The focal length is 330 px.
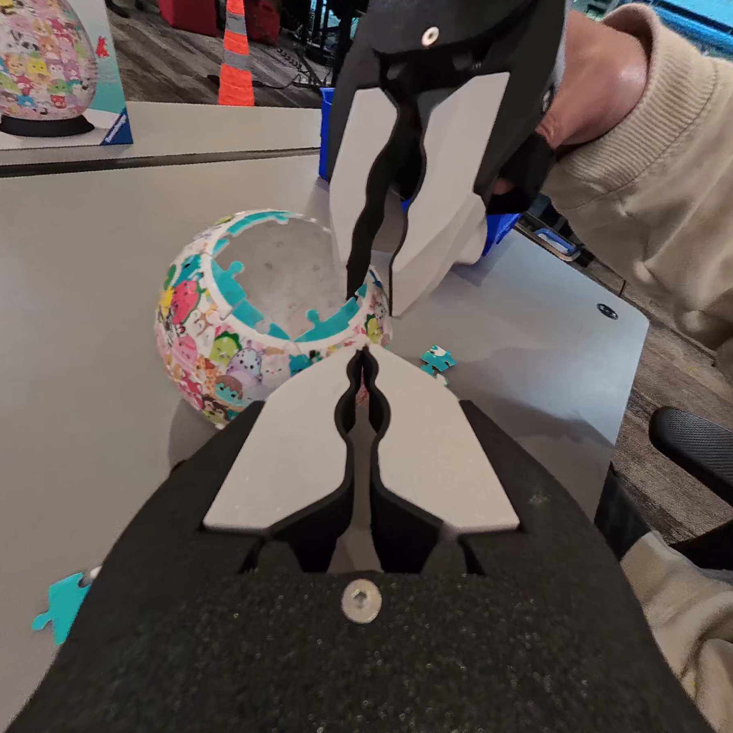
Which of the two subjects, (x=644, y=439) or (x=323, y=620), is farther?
(x=644, y=439)

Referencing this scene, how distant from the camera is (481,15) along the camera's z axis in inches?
4.62

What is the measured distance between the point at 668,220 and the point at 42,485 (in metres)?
0.40

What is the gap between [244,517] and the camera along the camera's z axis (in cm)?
6.4

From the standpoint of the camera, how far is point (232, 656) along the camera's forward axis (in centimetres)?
4.3

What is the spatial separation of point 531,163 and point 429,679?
0.17 m

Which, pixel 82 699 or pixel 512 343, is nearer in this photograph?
pixel 82 699

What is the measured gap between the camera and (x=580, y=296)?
508mm

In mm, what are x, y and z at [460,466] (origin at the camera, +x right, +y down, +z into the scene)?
(22, 23, 75)

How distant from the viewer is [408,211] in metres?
0.13

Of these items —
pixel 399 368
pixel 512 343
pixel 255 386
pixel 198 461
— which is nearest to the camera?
pixel 198 461

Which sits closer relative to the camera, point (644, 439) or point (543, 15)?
point (543, 15)

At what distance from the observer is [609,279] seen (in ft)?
7.81

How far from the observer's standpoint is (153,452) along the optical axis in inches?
7.81

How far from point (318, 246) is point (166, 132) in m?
0.47

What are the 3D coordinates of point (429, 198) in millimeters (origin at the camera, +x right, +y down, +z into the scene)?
(25, -65, 129)

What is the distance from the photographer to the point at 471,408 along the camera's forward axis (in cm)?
9.2

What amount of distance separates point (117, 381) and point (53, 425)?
40 mm

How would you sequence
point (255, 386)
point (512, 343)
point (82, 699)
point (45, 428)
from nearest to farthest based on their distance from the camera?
point (82, 699) → point (255, 386) → point (45, 428) → point (512, 343)

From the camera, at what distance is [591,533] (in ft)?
0.20

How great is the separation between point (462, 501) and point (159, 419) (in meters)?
0.21

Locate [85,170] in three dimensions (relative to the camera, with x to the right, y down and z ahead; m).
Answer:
(-0.296, -0.206, 0.351)

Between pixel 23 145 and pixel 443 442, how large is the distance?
0.51 m
